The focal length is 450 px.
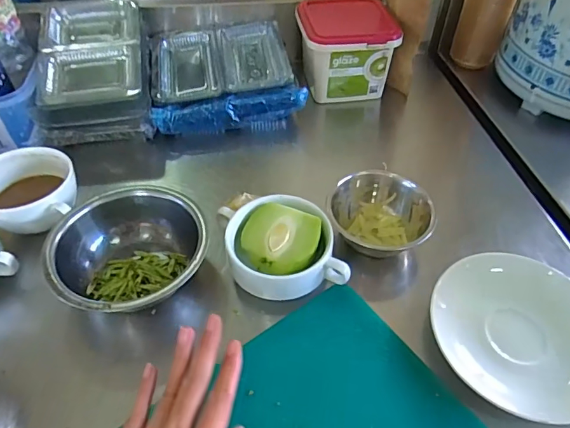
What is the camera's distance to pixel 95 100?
560 mm

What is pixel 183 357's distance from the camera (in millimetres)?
344

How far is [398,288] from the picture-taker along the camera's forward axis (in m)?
0.506

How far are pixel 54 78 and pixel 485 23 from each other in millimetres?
624

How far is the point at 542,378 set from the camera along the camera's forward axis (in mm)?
366

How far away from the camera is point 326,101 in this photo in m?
0.655

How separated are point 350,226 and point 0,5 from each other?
473 millimetres

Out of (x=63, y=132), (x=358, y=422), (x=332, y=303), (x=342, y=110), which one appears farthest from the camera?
(x=342, y=110)

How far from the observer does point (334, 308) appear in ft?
1.356

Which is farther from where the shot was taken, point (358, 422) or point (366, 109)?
point (366, 109)

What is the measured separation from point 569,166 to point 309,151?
1.190ft

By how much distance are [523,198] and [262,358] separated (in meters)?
0.359

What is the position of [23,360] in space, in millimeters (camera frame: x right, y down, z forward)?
(-223, 126, 402)

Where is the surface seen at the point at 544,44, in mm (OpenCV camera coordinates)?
(346, -226, 571)

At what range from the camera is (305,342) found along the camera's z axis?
39.5 centimetres

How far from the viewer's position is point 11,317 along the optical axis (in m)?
0.453

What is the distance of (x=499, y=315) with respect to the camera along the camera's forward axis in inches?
15.98

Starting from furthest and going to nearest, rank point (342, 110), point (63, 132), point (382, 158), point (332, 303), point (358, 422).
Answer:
point (382, 158) → point (342, 110) → point (63, 132) → point (332, 303) → point (358, 422)

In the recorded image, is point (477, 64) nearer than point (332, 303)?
No

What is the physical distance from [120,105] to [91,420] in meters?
0.356

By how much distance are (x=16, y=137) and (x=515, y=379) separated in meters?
0.603

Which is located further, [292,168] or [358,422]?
[292,168]

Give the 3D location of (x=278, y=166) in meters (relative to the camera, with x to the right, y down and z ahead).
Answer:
(-0.008, -0.075, 0.709)
